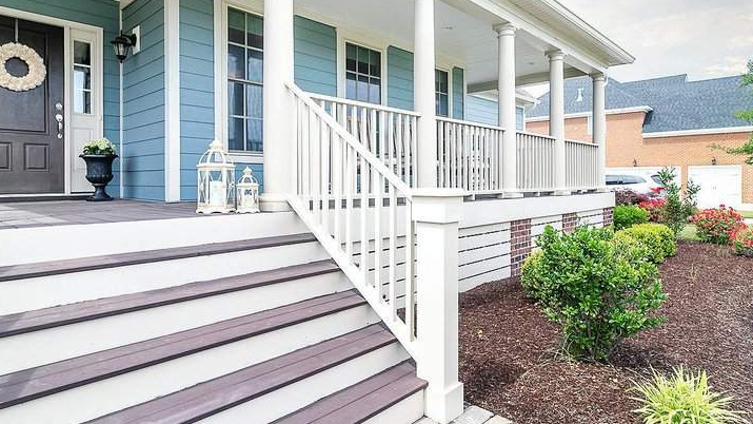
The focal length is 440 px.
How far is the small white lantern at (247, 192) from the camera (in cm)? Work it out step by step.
Edge pixels: (247, 166), (247, 213)
Actual span ≈ 36.6 cm
Span in pixels = 213 - 166 = 47 px
Distance from the camera = focal length · actual span / span in pixels = 440 · 36.6 / 47 = 342.6 cm
